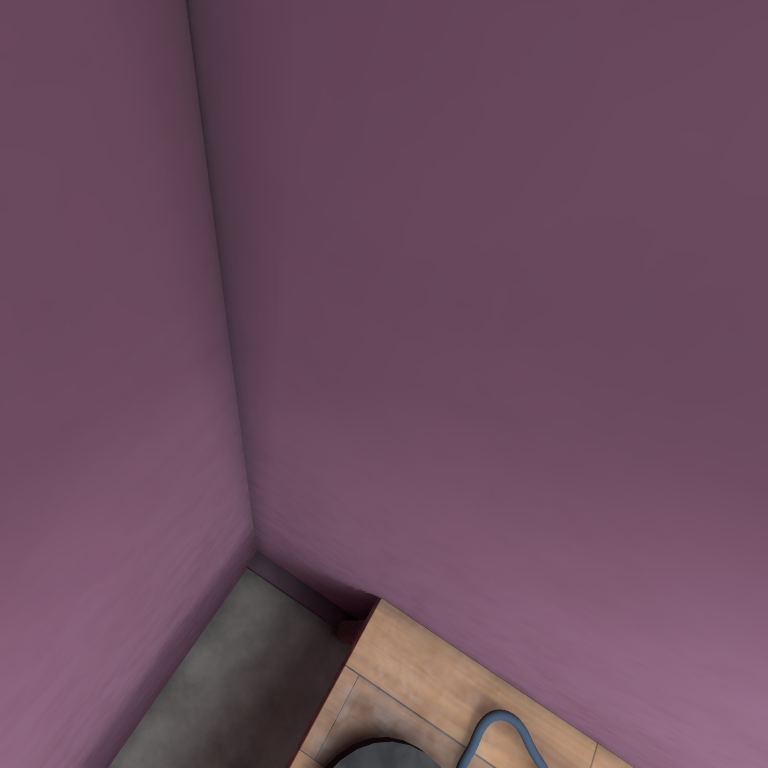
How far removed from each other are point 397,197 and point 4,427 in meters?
0.195

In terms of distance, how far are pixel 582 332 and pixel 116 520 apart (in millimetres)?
369

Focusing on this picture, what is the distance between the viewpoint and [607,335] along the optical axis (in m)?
0.192

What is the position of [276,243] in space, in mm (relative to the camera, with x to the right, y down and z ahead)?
(-56, -73, 259)

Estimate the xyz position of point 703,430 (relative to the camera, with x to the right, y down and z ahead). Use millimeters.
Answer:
(131, 19, 203)

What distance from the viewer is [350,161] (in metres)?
0.193

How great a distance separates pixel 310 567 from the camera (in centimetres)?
115.4

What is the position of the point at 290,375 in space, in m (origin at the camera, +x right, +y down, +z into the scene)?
(-0.071, -0.006, 0.378)

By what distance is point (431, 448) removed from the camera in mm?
347

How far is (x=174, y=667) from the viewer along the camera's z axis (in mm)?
1329

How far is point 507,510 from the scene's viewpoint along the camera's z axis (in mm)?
359

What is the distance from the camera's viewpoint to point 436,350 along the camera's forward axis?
25.7cm

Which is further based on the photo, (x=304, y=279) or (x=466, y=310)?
(x=304, y=279)

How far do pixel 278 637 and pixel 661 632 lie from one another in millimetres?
1360

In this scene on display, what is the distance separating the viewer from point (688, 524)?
25.8cm

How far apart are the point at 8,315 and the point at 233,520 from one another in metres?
0.726

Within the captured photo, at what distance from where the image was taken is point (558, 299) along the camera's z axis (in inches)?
7.52

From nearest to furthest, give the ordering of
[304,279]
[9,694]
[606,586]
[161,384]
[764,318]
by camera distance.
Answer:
[764,318] < [304,279] < [161,384] < [606,586] < [9,694]

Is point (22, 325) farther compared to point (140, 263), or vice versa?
point (140, 263)

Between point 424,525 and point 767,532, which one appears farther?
point 424,525

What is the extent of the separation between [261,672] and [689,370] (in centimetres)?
159.2

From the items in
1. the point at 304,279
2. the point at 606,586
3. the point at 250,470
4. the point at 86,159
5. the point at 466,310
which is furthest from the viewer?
the point at 250,470

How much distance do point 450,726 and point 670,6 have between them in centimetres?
103.4
